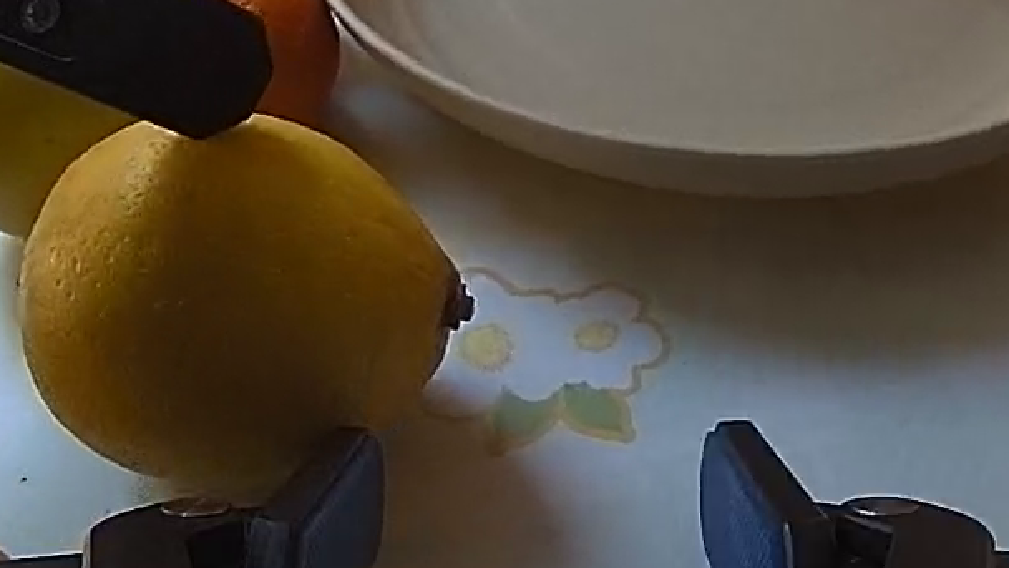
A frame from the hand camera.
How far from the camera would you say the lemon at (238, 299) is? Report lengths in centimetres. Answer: About 13.6cm.
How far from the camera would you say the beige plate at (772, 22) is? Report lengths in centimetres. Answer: About 26.0cm.
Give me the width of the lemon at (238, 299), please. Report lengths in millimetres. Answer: About 51mm.
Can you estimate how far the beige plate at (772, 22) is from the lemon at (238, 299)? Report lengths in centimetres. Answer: About 15.6cm.
